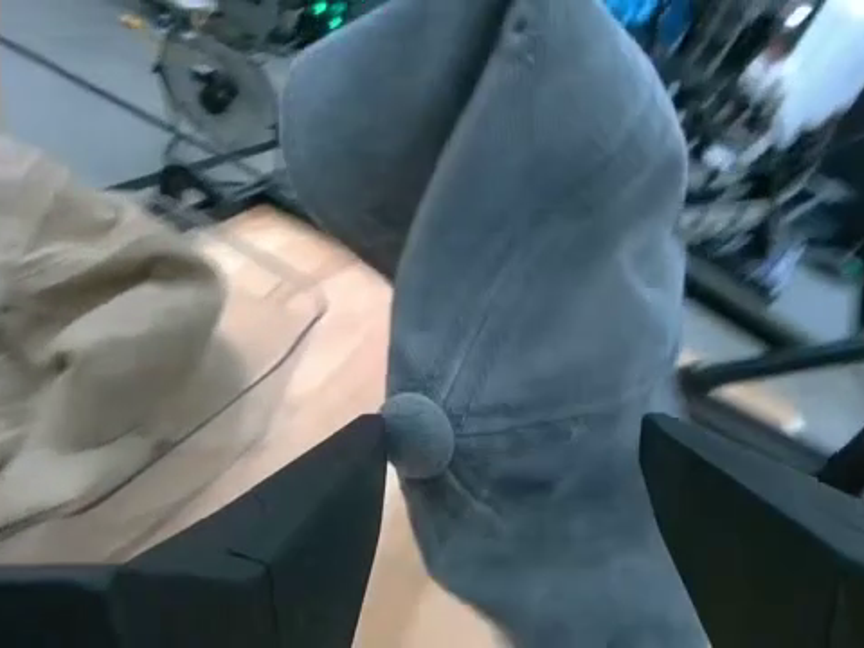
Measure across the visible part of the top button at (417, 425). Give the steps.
Physical size ≈ 1.7 cm
Edges: (412, 393), (427, 478)
Size in pixels = √((427 - 412)² + (478 - 393)²) = 86 px
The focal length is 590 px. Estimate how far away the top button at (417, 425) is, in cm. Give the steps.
Depth = focal length × physical size / size in pixels = 590 × 1.7 / 86 = 11.7 cm
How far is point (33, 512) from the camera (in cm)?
21.8
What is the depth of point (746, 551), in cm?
7.4
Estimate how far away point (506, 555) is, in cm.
12.1
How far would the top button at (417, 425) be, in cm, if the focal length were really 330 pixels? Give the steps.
Depth = focal length × physical size / size in pixels = 330 × 1.7 / 86 = 6.5 cm
